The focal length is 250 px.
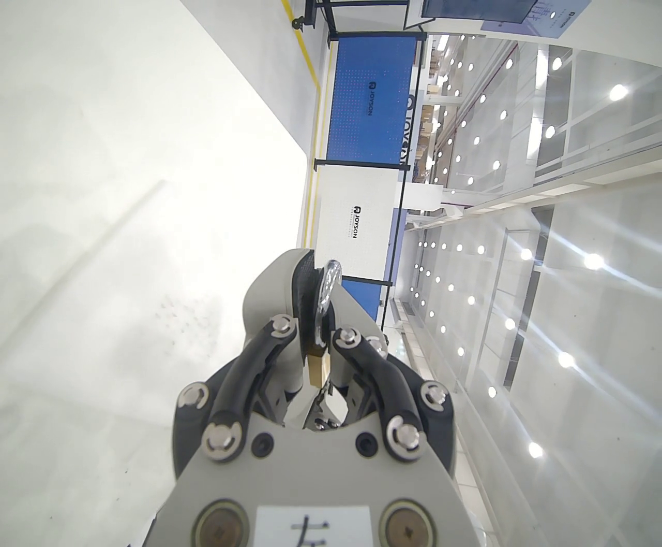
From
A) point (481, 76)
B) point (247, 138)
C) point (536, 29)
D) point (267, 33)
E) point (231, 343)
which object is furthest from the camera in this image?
point (481, 76)

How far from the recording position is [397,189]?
9.344 ft

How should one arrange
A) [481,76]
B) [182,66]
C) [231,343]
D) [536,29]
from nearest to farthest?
1. [182,66]
2. [231,343]
3. [536,29]
4. [481,76]

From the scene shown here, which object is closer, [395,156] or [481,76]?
[395,156]

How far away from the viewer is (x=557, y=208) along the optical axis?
389.3cm

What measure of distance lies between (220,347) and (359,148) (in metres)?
2.96

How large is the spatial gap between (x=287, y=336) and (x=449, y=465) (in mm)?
61

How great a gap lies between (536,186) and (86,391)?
571.2 cm

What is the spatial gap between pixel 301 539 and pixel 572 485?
5128mm

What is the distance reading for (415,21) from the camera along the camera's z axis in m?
2.03

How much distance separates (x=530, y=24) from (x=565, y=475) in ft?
17.48

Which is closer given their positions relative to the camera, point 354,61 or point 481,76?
point 354,61

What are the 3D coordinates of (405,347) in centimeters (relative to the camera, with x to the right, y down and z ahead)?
(230.2, 205.3, 682.5)

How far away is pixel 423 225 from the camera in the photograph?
6.82 m

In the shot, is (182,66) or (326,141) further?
(326,141)

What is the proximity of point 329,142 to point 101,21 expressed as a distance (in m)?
3.10

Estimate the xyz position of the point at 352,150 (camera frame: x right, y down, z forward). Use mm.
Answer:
(359, -1434, 2867)

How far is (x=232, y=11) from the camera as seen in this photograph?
1.18 metres

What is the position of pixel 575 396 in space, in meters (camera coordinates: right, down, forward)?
(3.472, 1.675, 3.100)

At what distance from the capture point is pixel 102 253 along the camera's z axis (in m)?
0.20

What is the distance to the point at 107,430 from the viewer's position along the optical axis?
0.724 ft

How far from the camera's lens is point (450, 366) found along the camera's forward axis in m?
6.09

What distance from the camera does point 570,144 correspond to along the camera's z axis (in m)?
3.58
